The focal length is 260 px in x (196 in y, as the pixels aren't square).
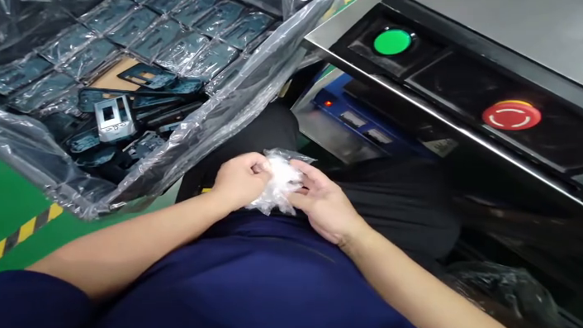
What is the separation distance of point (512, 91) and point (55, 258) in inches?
19.66

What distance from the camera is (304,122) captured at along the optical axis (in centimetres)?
90.4

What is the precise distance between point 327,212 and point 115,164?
0.378m

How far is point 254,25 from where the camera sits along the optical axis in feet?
1.676

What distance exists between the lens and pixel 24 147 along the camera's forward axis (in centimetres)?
31.3

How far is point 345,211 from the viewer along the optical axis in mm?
369

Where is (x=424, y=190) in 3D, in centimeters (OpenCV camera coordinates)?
(21.5, 5.1, 52.5)

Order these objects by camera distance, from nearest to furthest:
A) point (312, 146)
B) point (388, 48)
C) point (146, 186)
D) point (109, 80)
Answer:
point (388, 48)
point (146, 186)
point (109, 80)
point (312, 146)

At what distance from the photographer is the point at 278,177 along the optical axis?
0.414 meters

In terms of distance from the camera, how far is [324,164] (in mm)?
1115

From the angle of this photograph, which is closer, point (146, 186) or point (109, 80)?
point (146, 186)

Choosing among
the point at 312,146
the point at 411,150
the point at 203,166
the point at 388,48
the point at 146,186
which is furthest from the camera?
the point at 312,146

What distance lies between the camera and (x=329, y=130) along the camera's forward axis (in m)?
0.940

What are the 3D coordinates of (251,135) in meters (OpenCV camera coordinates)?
(-0.071, -0.067, 0.461)

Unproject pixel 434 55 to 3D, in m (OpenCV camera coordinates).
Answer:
(0.156, -0.160, 0.304)

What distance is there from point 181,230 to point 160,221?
2.8 cm

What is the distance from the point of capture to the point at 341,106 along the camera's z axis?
2.670 ft

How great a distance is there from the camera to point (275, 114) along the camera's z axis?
481mm

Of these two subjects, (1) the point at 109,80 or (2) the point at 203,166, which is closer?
(2) the point at 203,166

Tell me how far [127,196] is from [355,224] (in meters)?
0.296

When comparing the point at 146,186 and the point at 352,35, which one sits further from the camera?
the point at 146,186

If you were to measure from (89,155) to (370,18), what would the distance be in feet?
1.696

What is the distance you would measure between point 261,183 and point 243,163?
0.044 m
